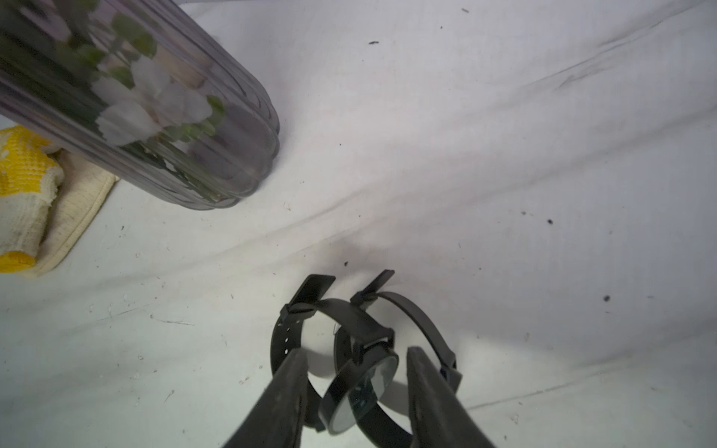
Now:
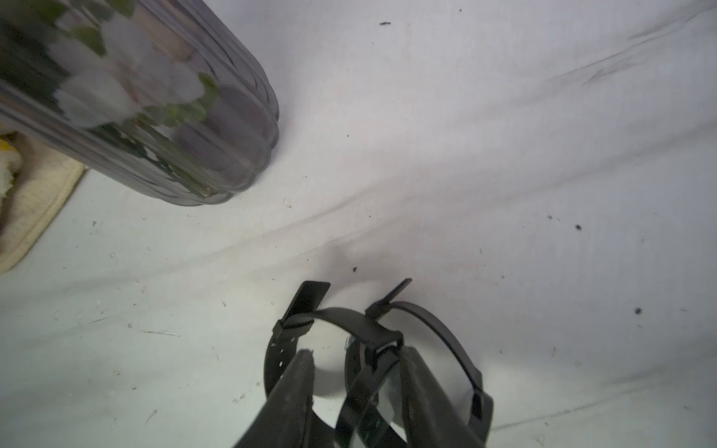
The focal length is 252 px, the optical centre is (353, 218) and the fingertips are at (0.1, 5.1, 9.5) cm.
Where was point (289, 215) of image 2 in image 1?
[289, 216]
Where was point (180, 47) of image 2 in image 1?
[193, 78]
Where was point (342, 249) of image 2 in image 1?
[335, 245]
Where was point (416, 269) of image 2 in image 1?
[400, 262]
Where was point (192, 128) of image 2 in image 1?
[203, 143]
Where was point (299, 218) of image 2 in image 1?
[297, 219]
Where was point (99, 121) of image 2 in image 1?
[128, 140]
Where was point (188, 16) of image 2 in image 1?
[200, 50]
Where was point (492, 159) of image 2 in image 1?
[470, 161]
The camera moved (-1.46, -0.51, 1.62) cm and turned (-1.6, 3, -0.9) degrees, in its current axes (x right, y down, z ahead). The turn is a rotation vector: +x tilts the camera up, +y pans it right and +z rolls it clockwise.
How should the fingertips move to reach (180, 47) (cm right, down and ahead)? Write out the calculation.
Match in image 1: (193, 78)
Lens distortion: small
Corrected for the turn = (193, 78) rotated by (1.6, -3, 0.9) degrees = (173, 61)
Shift in y = 61 − 47 = 14 px
Pixels from centre = 61 − 218 = -157 px
Depth = (focal length × move down − pixels from centre × move ahead) / shift = (252 × (-0.51) − (-157) × 1.62) / 14 = (-128.52 − (-254.34)) / 14 = 125.82 / 14 = 9.0 cm
Right of the camera ≈ -6.1 cm
Down from the camera ≈ -5.7 cm
From the fingertips = (right, down, depth) − fingertips = (-6.1, -5.7, 9.0) − (0.1, 5.1, 9.5) = (-6.2, -10.8, -0.5) cm
Would closing now pinch that exact spot? no
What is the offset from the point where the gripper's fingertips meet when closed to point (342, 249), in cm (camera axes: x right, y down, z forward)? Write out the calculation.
Match in image 1: (335, 245)
Lens distortion: small
Corrected for the turn = (335, 245) rotated by (1.6, -3, 0.9) degrees = (321, 238)
Shift in x = 321 − 342 = -21 px
Pixels from centre = 321 − 353 = -32 px
Depth = (focal length × move right − pixels from centre × move ahead) / shift = (252 × (-1.46) − (-32) × 1.62) / (-21) = (-367.92 − (-51.84)) / (-21) = -316.08 / (-21) = 15.1 cm
Right of the camera ≈ -0.7 cm
Down from the camera ≈ 1.7 cm
From the fingertips = (right, down, depth) − fingertips = (-0.7, 1.7, 15.1) − (0.1, 5.1, 9.5) = (-0.8, -3.4, 5.6) cm
Would closing now pinch that exact spot? no
